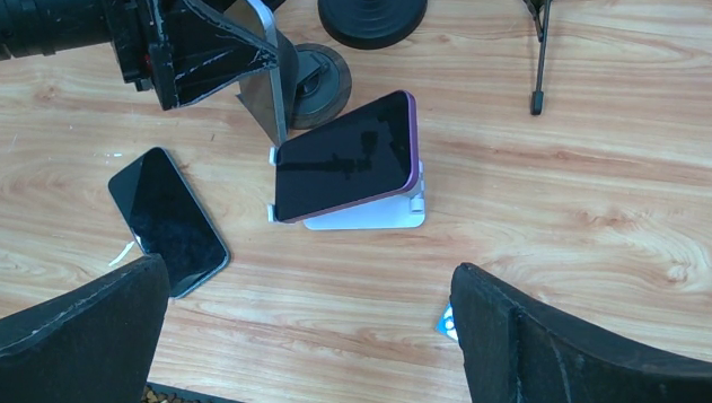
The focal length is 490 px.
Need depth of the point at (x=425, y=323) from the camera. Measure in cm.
It's roughly 41.6 centimeters from the lens.
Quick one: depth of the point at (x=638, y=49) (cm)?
That's 46.5 centimeters.
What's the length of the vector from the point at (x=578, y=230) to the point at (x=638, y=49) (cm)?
Roughly 18.6 centimeters in a straight line.
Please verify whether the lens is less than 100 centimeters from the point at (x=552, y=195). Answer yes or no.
yes
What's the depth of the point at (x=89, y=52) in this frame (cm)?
Looks like 53.1 centimeters.
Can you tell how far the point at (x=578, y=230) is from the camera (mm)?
425 millimeters, roughly.
